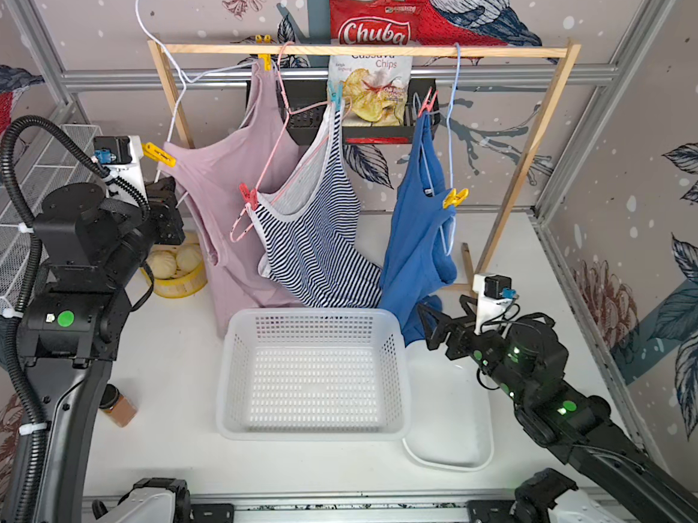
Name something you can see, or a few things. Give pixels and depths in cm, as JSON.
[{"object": "yellow clothespin on blue top", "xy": [455, 198], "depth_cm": 63.6}, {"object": "red clothespin on blue top", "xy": [428, 104], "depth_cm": 79.9}]
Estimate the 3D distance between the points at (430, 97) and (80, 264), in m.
0.645
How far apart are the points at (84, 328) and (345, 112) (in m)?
0.622
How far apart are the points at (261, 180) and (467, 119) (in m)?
0.650
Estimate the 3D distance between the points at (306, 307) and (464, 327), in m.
0.353
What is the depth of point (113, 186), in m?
0.481
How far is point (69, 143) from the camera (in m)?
0.442
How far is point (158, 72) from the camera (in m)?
0.661
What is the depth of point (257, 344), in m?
0.964
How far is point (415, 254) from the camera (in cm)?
77.9
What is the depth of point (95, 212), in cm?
41.8
